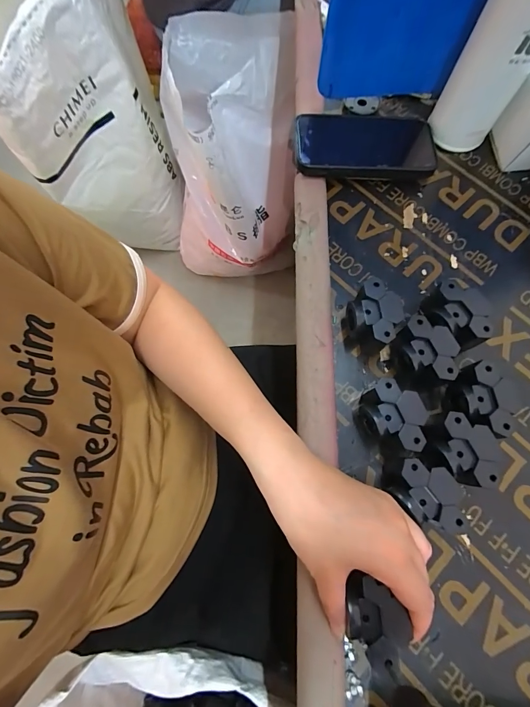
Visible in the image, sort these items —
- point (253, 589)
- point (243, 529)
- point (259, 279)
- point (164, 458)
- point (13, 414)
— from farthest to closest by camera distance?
point (259, 279), point (243, 529), point (253, 589), point (164, 458), point (13, 414)

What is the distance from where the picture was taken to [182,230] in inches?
37.89

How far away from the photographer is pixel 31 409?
7.95 inches

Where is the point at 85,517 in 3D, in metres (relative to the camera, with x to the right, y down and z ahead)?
(-0.123, 0.112, 0.225)

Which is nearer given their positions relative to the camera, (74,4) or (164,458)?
(164,458)

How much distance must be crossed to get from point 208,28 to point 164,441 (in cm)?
84.3

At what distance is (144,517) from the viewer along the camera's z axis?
295 mm

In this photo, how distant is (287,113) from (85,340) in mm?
702

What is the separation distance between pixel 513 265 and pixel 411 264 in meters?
0.10

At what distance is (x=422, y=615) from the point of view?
0.20 meters

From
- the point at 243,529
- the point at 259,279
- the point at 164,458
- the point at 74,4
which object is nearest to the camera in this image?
the point at 164,458

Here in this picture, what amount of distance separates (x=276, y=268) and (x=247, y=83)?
50.6cm

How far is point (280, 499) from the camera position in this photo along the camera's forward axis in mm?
221

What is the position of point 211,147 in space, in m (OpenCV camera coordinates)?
(-0.091, -0.349, 0.558)

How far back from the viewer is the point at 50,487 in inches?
7.98

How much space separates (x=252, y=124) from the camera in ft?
2.26

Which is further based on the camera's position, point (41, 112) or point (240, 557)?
point (41, 112)

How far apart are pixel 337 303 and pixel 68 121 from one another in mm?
694

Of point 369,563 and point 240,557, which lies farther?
point 240,557

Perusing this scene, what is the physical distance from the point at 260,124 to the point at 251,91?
5.7cm

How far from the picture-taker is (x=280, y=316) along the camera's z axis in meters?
1.09

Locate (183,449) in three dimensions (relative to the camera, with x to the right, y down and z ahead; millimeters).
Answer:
(-80, 93, 321)

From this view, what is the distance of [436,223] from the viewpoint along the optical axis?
1.122 ft
